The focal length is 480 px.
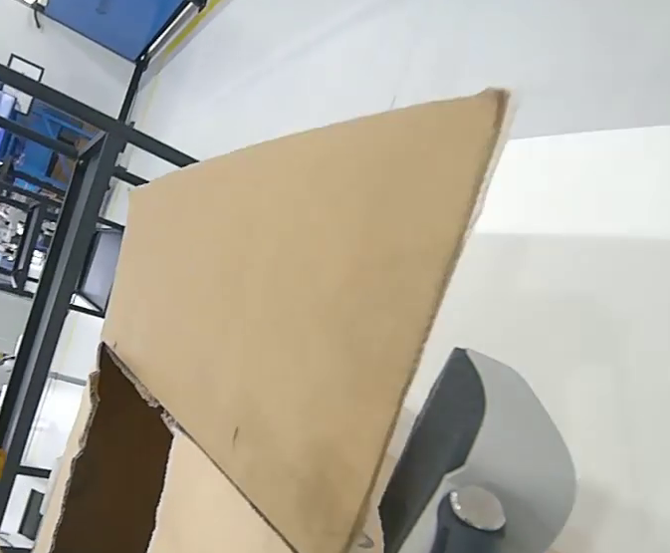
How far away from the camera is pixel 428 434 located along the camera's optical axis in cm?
9.4

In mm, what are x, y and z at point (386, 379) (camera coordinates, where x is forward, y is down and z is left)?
(108, 24, -11)

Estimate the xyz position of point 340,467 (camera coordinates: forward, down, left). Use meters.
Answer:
(0.111, 0.046, -0.002)

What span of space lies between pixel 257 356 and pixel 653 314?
0.582ft

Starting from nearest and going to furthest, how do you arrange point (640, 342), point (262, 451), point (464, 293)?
point (262, 451) → point (640, 342) → point (464, 293)

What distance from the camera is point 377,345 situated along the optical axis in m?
0.112

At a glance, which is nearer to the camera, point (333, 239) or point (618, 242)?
point (333, 239)

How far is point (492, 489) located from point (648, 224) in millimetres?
209

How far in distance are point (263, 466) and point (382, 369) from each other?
0.053m

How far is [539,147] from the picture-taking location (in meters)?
0.307

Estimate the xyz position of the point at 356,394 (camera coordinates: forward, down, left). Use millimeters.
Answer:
(113, 29, -5)

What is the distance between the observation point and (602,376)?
0.238 metres

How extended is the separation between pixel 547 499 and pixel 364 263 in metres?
0.063

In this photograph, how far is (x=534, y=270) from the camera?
0.919 feet

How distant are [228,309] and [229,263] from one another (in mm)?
19

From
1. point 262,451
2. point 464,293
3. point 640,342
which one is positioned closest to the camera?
point 262,451

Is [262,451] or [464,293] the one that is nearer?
[262,451]

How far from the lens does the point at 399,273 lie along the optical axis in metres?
0.114

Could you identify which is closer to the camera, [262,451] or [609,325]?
[262,451]

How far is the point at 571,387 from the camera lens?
0.245 meters

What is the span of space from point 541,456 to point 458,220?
4.7cm

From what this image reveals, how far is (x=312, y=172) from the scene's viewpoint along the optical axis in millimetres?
155

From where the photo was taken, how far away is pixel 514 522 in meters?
0.078
